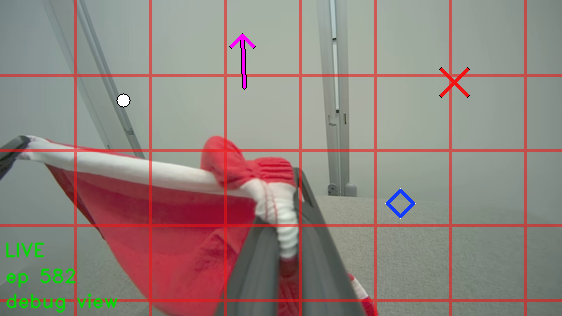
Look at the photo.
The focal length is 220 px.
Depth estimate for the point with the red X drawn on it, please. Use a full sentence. The photo places the point with the red X drawn on it at a depth of 57.1 cm.
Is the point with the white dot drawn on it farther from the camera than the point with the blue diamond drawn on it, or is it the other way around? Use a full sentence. Between the point with the blue diamond drawn on it and the point with the white dot drawn on it, the one that lies farther from the camera is the point with the white dot drawn on it.
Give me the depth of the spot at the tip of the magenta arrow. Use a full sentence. The range from the camera to the spot at the tip of the magenta arrow is 71.3 cm.
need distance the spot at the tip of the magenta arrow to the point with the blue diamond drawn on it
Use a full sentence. The straight-line distance between the spot at the tip of the magenta arrow and the point with the blue diamond drawn on it is 68.3 cm.
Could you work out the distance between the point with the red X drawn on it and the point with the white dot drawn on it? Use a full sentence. The distance from the point with the red X drawn on it to the point with the white dot drawn on it is 130.4 cm.
